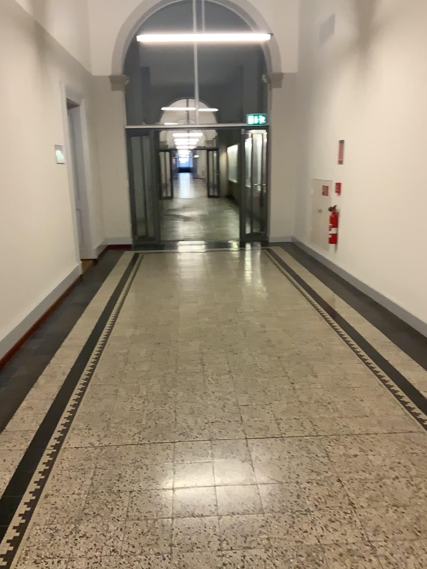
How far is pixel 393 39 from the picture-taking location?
4.63m

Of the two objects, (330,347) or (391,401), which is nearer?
(391,401)

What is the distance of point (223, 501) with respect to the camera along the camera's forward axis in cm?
226

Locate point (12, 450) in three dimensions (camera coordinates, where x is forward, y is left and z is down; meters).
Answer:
(2.68, 1.08, 0.90)

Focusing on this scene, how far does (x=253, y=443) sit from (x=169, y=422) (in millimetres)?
539

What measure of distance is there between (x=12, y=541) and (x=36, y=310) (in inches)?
121

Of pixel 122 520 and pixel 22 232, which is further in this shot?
pixel 22 232

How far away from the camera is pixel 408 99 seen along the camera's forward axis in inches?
175

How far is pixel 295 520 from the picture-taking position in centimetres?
214

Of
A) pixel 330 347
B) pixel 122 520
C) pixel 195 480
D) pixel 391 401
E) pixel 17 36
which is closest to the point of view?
pixel 122 520

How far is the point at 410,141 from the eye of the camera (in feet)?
14.7

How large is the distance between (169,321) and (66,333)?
3.13 ft

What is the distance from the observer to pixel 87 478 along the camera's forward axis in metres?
2.44

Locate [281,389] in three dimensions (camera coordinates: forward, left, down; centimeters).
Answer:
(338, -46, 71)

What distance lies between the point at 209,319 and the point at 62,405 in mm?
1944

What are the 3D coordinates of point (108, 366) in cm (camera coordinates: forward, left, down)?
(380, 80, 62)

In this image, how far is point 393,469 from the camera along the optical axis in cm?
248

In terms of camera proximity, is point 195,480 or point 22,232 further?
point 22,232

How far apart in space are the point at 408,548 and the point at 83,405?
2.02 metres

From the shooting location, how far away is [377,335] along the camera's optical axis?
4.34 m

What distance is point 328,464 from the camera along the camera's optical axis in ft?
8.29

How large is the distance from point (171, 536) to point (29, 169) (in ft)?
12.5

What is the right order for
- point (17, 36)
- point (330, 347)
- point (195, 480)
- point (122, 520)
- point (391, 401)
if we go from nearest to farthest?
point (122, 520)
point (195, 480)
point (391, 401)
point (330, 347)
point (17, 36)
